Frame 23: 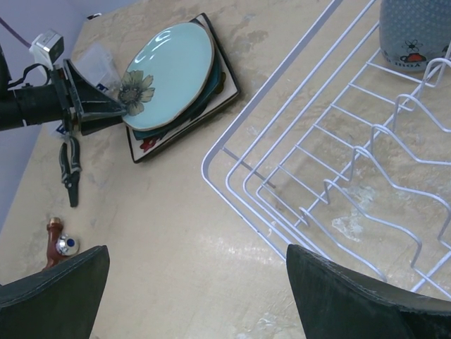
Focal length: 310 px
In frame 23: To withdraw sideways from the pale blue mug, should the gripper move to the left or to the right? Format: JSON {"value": "left"}
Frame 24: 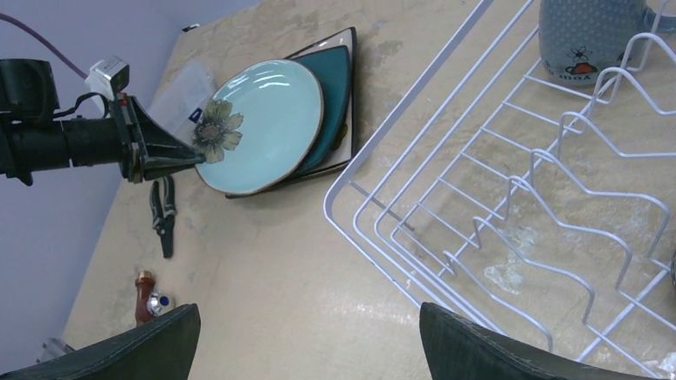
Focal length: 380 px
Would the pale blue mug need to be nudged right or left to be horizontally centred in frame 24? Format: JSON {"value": "left"}
